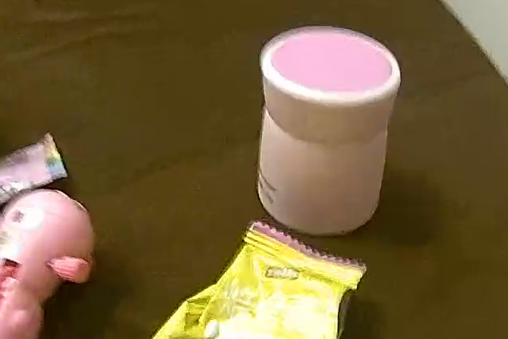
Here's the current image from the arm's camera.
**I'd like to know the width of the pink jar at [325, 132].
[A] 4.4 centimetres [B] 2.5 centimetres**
A

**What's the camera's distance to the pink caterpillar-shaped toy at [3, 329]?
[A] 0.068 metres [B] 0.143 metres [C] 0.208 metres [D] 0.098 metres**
B

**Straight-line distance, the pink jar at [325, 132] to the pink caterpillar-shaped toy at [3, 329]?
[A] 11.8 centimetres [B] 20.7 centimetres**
A

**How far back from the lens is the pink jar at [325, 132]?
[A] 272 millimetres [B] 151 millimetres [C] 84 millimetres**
B

